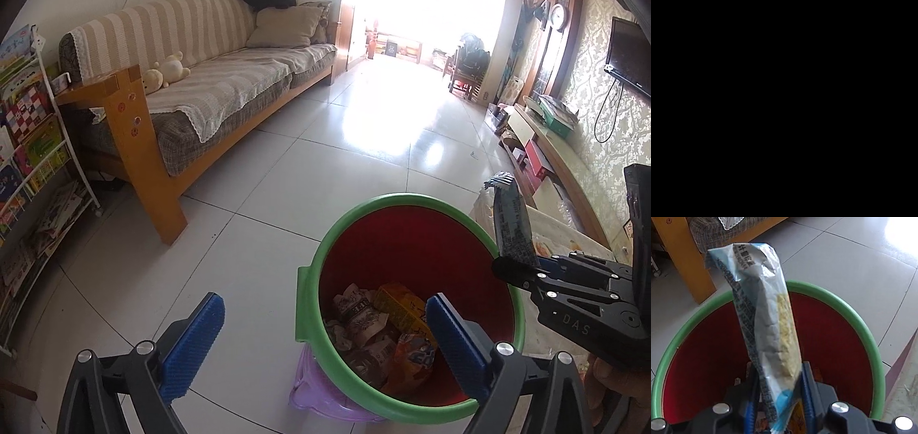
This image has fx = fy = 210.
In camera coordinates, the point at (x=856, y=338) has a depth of 20.8 centimeters.
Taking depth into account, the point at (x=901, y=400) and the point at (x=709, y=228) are 80.1 centimeters apart.
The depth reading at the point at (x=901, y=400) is 18.3 centimeters.
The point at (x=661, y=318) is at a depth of 90.4 centimeters.
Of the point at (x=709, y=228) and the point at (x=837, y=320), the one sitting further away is the point at (x=709, y=228).
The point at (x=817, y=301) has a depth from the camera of 23.6 centimeters.
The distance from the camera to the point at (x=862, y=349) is 20.1 centimeters.
